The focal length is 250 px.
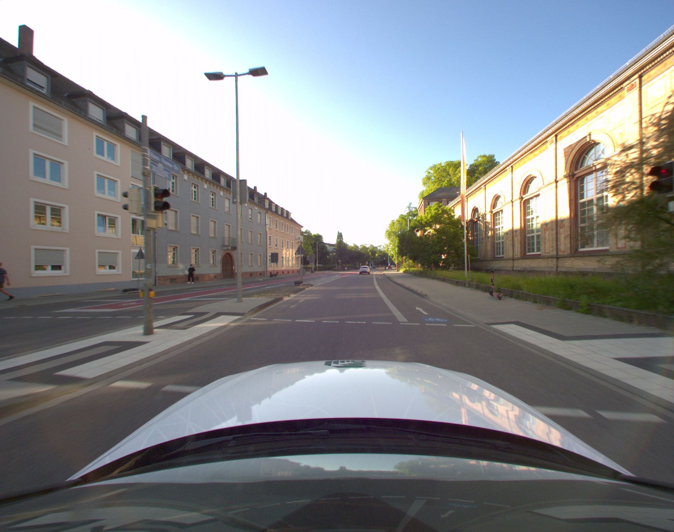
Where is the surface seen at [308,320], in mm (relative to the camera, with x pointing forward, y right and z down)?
(6983, -925, 1526)

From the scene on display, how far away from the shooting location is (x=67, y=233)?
15.7 m

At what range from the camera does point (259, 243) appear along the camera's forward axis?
41.2 m

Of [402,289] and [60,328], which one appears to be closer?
[60,328]

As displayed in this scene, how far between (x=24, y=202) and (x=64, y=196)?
1.97m

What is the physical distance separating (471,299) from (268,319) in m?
8.45

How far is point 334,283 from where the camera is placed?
73.7ft

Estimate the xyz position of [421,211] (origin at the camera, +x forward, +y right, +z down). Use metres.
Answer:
(63.29, 20.02, -13.23)

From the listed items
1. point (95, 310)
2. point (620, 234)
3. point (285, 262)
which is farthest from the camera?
point (285, 262)

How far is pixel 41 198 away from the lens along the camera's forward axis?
14446 millimetres

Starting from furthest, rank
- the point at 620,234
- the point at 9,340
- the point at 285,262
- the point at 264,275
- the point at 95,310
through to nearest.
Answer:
1. the point at 285,262
2. the point at 264,275
3. the point at 95,310
4. the point at 620,234
5. the point at 9,340

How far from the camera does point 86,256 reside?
16.7m

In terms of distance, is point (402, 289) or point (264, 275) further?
point (264, 275)

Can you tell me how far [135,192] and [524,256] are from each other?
915 inches

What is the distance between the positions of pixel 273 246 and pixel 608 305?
44472mm

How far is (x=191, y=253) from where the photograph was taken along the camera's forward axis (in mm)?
26204

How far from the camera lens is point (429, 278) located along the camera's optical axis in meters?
24.9

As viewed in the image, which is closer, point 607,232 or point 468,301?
point 607,232

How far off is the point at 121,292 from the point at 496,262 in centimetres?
3042

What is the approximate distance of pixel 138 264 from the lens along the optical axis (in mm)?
20435

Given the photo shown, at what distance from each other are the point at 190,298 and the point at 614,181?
54.0 ft

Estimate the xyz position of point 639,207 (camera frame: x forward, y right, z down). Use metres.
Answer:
(5.89, 6.96, -1.32)

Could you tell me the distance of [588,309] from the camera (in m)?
6.83
